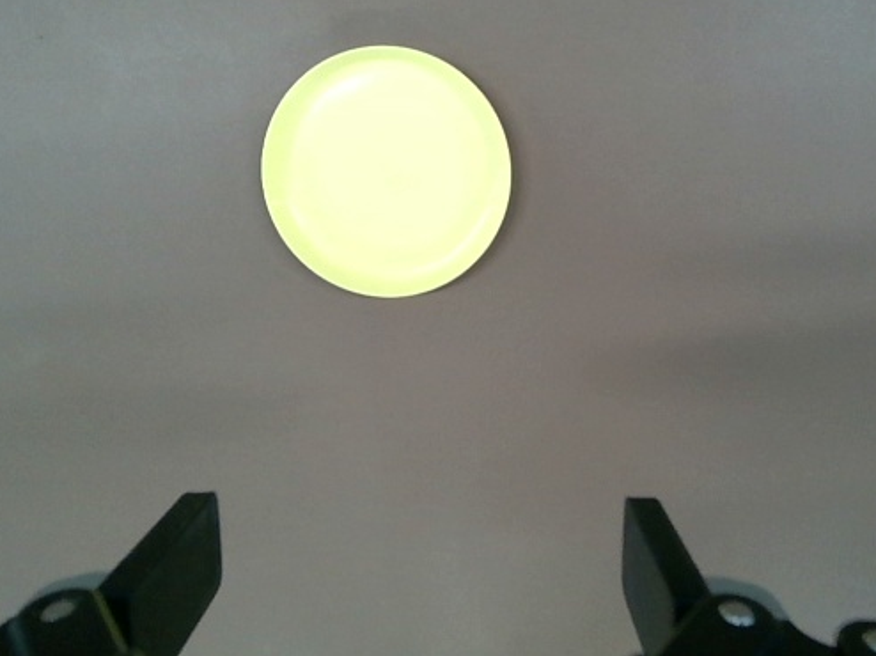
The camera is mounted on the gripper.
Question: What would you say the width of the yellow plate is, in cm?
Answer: 18.5 cm

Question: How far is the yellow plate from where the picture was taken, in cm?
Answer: 51.6 cm

